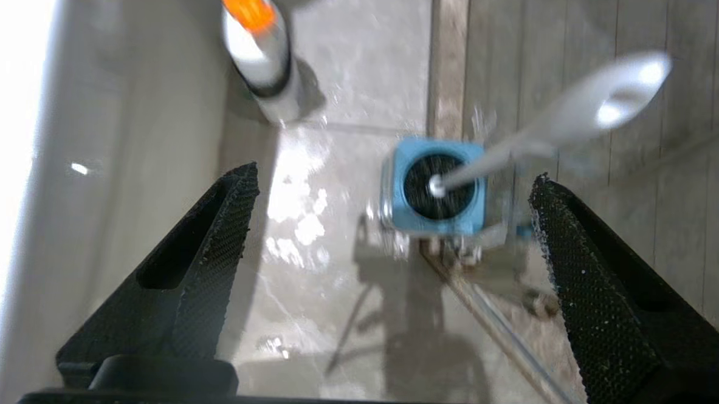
depth to the spot at pixel (697, 58) ... 0.637 m
nearer item, the spot at pixel (344, 78) vs the holder located at (435, 192) ... the holder located at (435, 192)
the spot at pixel (718, 75) distance from viewpoint ... 0.638 m
distant one of the spot at pixel (88, 100), the spot at pixel (461, 75) ... the spot at pixel (461, 75)
